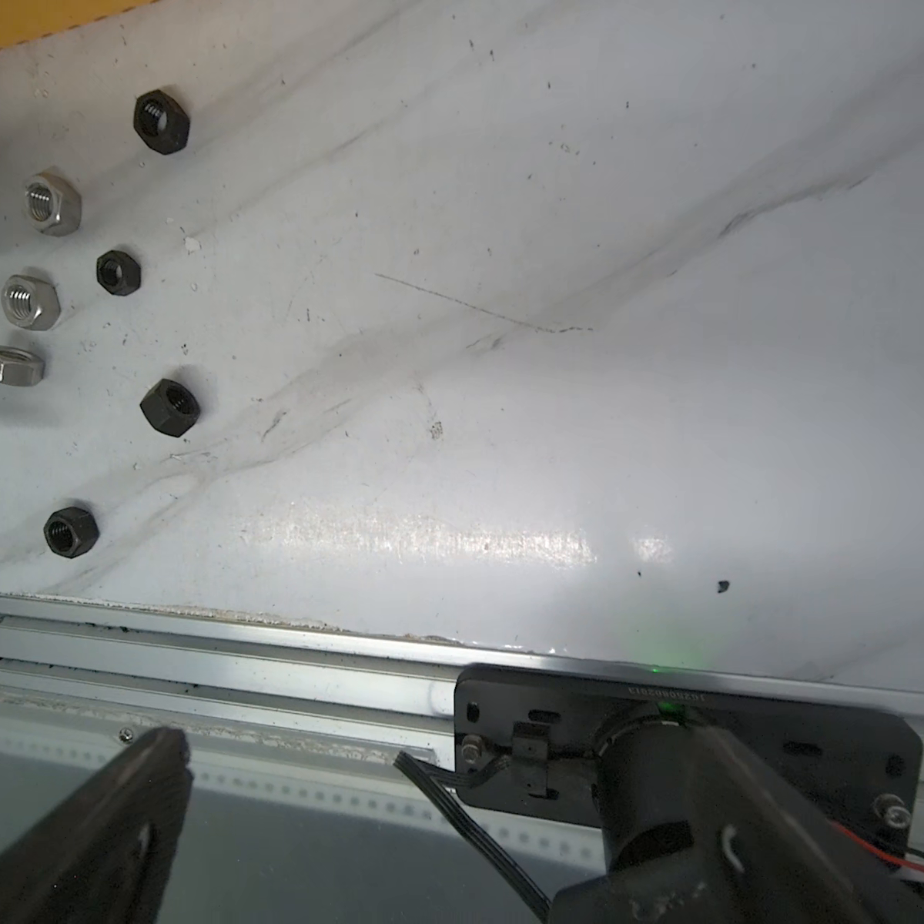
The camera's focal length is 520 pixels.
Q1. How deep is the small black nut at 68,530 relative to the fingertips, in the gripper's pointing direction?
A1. 7.2 inches or so.

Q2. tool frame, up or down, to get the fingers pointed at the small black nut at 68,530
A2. It's down.

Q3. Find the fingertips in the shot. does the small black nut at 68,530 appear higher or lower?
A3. In the shot, the small black nut at 68,530 appears higher than the fingertips.

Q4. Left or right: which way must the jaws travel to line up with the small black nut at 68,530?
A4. It's left for the small black nut at 68,530.

